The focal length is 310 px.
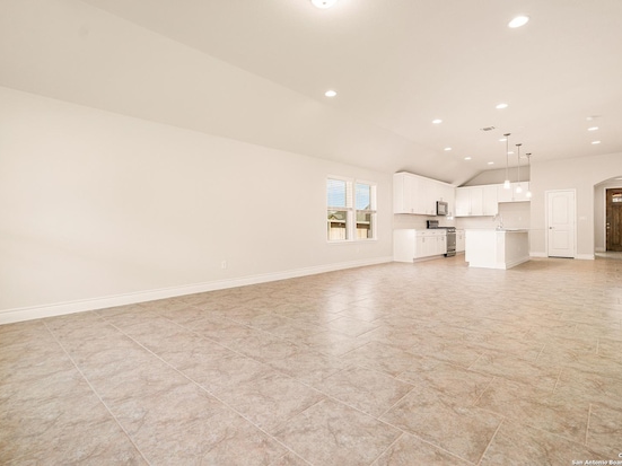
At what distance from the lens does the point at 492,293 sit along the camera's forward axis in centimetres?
475

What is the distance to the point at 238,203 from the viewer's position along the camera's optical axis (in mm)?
5636

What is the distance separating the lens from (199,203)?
509 centimetres

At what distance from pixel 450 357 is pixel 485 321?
1.23 m

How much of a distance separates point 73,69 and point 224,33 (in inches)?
71.7

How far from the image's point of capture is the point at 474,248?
25.6ft

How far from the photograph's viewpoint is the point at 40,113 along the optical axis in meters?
3.65

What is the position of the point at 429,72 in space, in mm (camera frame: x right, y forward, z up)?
(1587, 4190, 2155)

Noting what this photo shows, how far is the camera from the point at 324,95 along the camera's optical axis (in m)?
4.91

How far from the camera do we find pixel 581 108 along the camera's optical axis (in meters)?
5.68

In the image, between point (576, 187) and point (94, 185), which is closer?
point (94, 185)

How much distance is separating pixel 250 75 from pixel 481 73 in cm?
316

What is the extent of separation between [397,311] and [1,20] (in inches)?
200

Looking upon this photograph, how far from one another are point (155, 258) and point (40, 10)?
3039mm

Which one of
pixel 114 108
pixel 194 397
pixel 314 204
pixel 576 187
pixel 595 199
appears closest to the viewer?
pixel 194 397

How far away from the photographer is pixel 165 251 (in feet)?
15.4

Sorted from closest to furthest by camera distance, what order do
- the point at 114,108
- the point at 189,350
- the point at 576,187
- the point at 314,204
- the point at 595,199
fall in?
1. the point at 189,350
2. the point at 114,108
3. the point at 314,204
4. the point at 576,187
5. the point at 595,199

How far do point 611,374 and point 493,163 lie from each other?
9.83 meters

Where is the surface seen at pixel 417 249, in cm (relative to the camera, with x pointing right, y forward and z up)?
(315, 927, -50)

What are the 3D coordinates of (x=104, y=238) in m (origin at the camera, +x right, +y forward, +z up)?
(-2.79, 4.09, -0.08)

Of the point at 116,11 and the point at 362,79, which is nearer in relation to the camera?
the point at 116,11

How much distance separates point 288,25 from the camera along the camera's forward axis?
124 inches

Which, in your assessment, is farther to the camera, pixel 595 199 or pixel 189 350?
pixel 595 199
